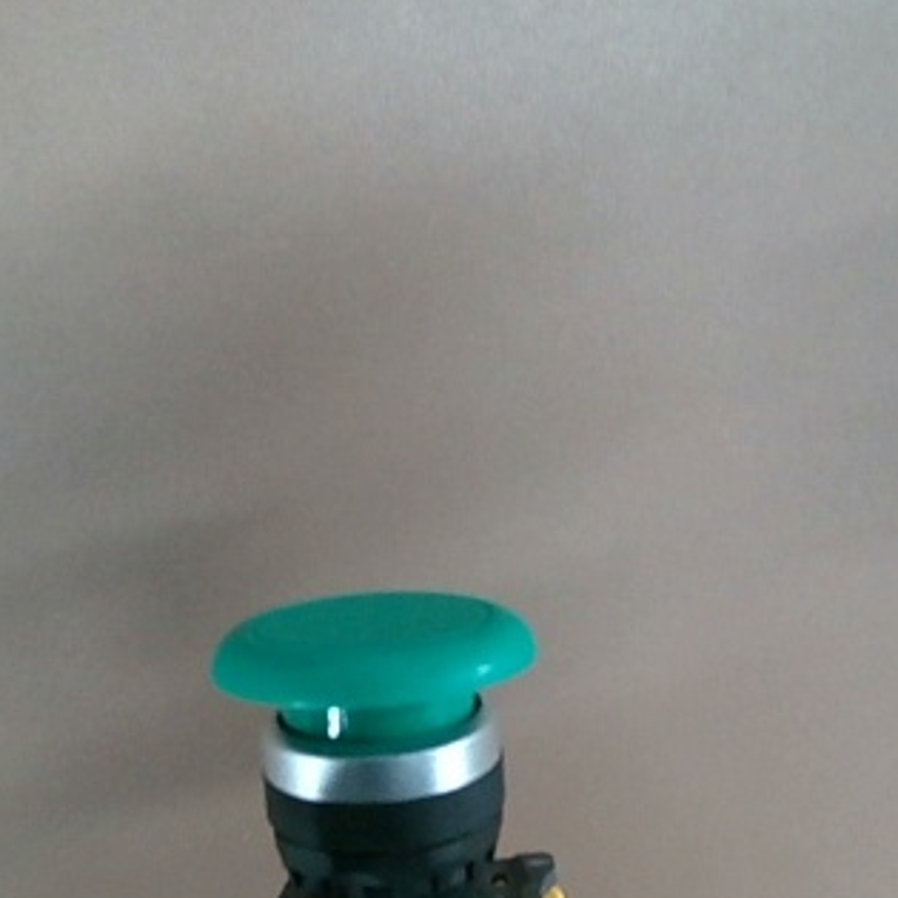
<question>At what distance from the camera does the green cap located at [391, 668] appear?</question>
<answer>12.7 cm</answer>
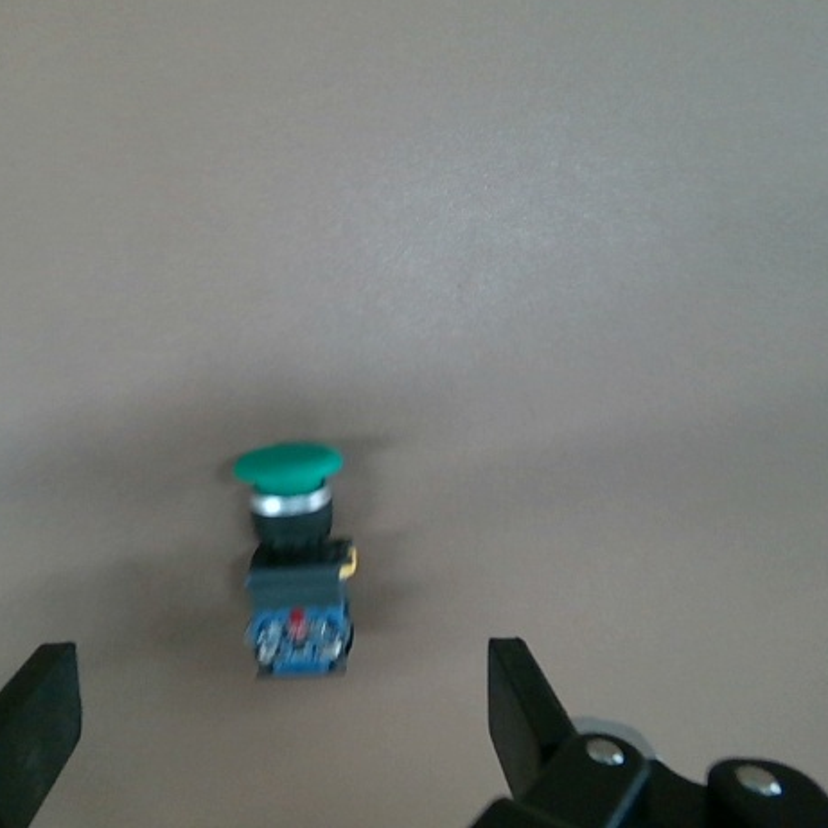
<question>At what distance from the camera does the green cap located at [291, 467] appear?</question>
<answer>24.3 cm</answer>
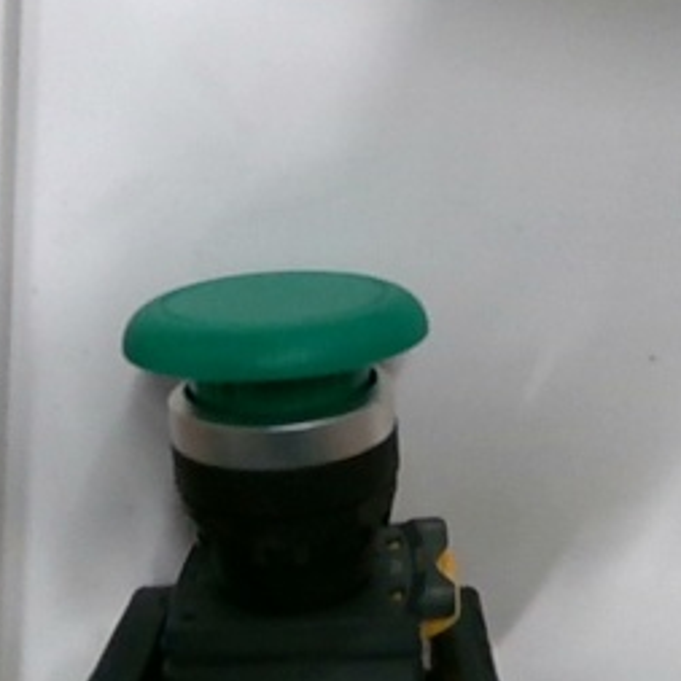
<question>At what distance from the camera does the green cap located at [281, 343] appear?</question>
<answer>12.7 cm</answer>
